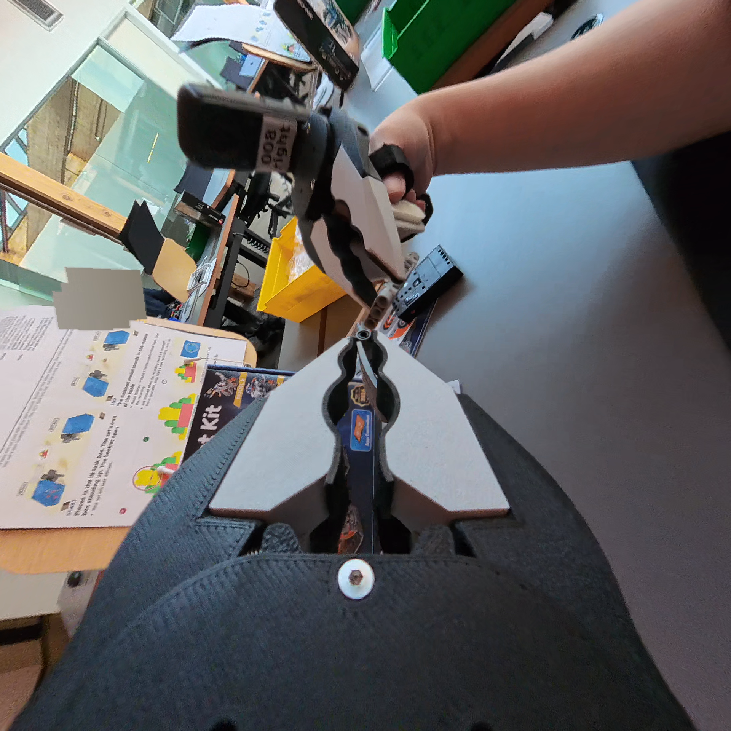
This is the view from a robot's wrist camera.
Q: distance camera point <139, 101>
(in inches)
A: Around 175.3 inches.
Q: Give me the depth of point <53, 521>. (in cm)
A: That's 33.4 centimetres.
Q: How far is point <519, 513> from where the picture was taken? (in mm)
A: Roughly 64 millimetres.
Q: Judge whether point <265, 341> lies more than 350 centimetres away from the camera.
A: no
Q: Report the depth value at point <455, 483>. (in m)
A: Roughly 0.069 metres from the viewpoint.
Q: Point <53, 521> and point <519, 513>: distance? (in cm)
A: The distance is about 48.0 centimetres.
